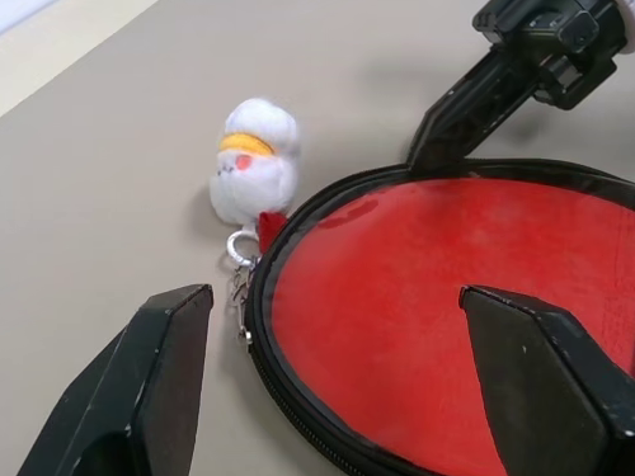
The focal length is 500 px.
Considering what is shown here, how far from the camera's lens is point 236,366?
0.726 ft

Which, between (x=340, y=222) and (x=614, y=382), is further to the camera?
(x=340, y=222)

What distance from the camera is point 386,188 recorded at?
0.263m

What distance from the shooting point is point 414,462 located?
0.527 ft

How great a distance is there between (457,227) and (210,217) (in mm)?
143

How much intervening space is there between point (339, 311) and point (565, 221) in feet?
0.353

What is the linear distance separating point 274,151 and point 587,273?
16.1 centimetres

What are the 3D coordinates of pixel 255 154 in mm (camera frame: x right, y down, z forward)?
(-32, -43, 263)

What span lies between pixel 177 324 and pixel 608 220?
204 millimetres

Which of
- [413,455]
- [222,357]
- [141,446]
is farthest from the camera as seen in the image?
[222,357]

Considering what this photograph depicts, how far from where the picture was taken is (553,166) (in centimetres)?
24.4

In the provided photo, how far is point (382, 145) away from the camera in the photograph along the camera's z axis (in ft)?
1.035

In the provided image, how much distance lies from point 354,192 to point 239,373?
0.360 feet

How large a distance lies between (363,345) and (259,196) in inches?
4.20

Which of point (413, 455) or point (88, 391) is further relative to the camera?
point (413, 455)

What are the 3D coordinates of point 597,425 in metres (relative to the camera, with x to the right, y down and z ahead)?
(0.035, 0.023, 0.062)

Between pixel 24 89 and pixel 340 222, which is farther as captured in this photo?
pixel 24 89

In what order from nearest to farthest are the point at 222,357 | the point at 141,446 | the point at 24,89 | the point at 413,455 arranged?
the point at 141,446 < the point at 413,455 < the point at 222,357 < the point at 24,89

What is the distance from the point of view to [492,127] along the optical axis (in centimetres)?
25.1

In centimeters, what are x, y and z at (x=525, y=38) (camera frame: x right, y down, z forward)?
(8.8, -8.5, 21.9)

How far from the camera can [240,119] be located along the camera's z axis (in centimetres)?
26.6

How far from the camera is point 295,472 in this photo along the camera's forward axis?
185 mm

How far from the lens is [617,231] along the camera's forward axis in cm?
21.4
